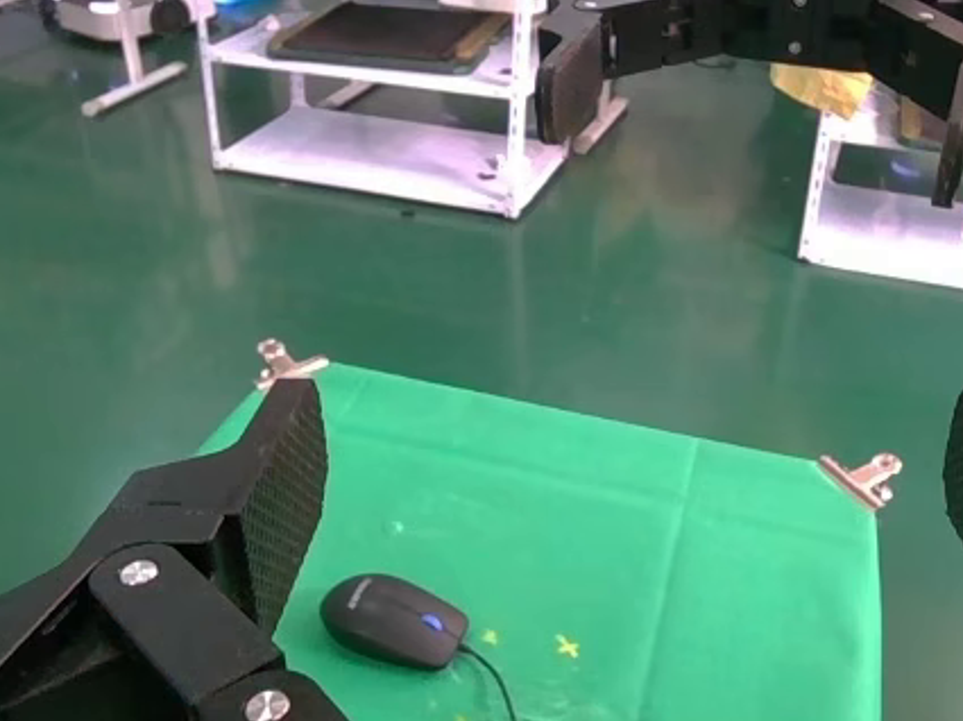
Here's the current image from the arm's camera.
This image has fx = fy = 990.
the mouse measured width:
2.1 in
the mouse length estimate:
3.7 in
